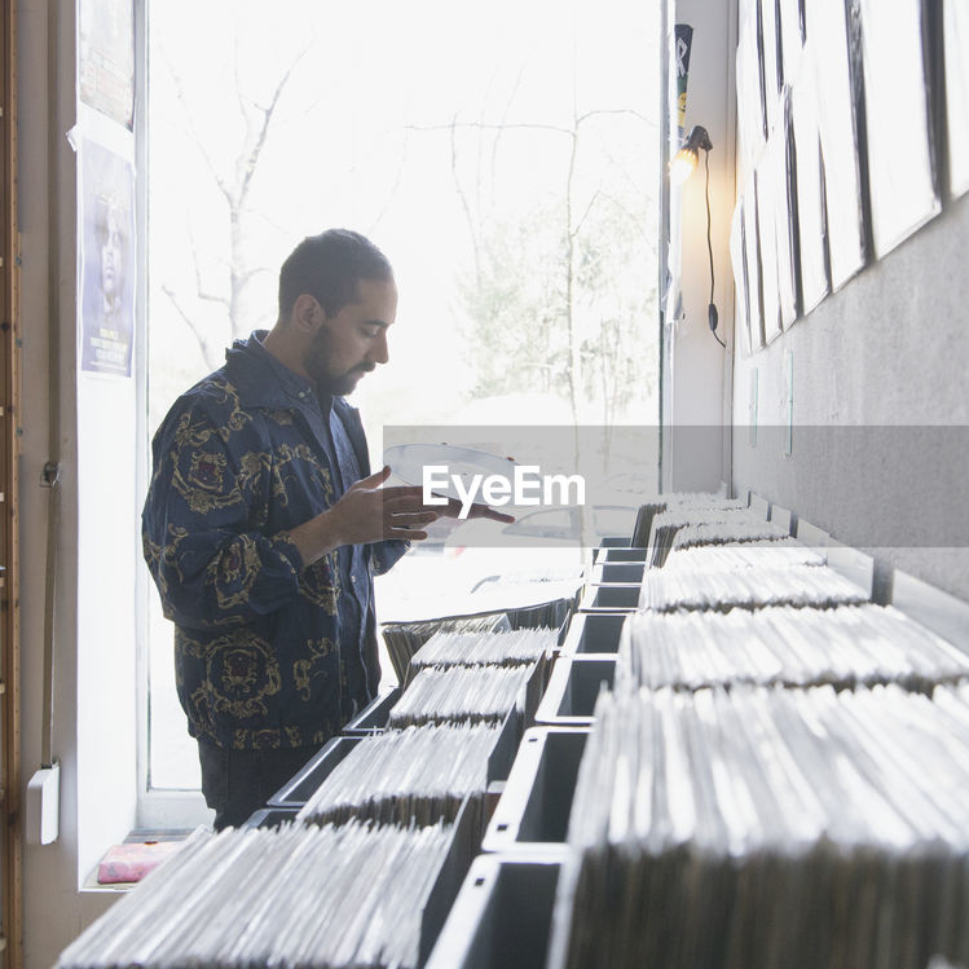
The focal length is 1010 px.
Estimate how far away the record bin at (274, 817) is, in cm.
96.2
